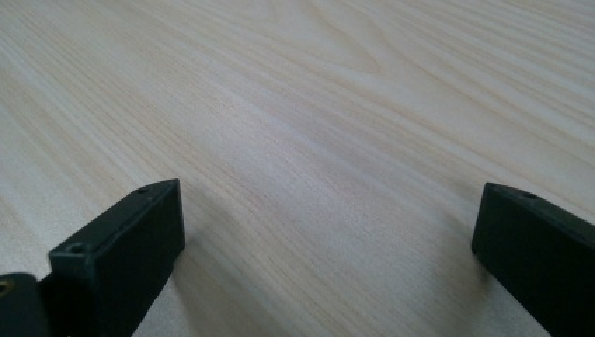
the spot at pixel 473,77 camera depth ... 131 mm
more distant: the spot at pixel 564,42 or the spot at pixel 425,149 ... the spot at pixel 564,42
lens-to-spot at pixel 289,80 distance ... 129 mm
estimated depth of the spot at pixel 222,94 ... 126 mm
